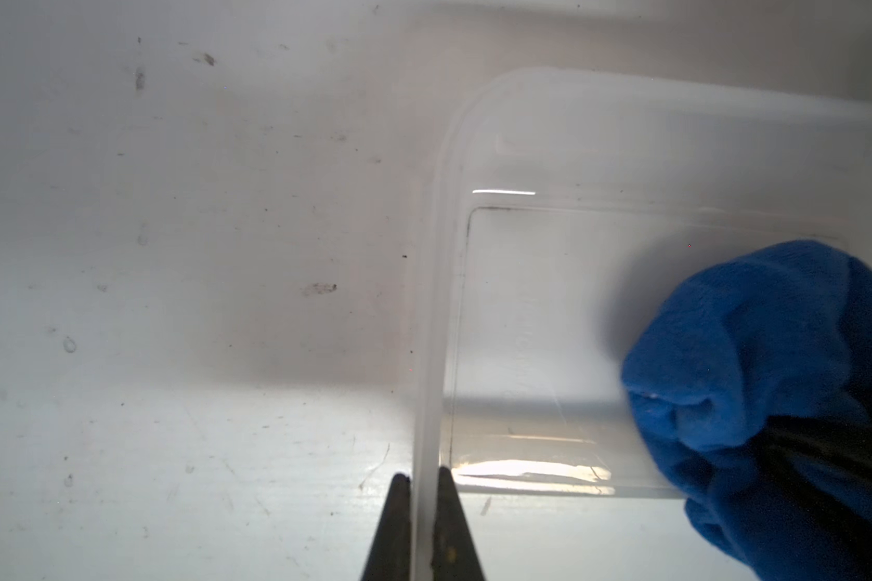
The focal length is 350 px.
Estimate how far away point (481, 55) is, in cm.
13.1
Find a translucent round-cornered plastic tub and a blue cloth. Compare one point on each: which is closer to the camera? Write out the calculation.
Translucent round-cornered plastic tub: at (611, 183), depth ≈ 13.1 cm
Blue cloth: at (785, 326), depth ≈ 10.7 cm
Compare the depths: 10.7 < 13.1
Closer: blue cloth
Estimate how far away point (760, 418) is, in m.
0.108
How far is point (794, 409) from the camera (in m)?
0.107
